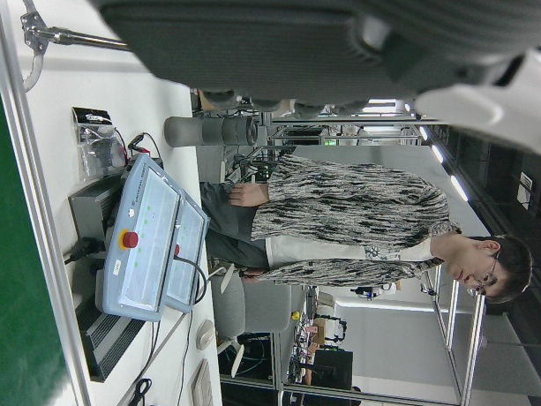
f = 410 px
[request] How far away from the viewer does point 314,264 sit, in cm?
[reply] 141.6 centimetres, roughly.
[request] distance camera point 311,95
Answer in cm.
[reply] The depth is 10.0 centimetres.
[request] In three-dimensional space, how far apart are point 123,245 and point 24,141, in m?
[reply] I'd say 0.364 metres.
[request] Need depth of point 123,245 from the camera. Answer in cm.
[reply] Maybe 71.4 centimetres.
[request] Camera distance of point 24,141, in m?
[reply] 0.377 metres or so.
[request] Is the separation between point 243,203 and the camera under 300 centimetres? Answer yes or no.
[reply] yes
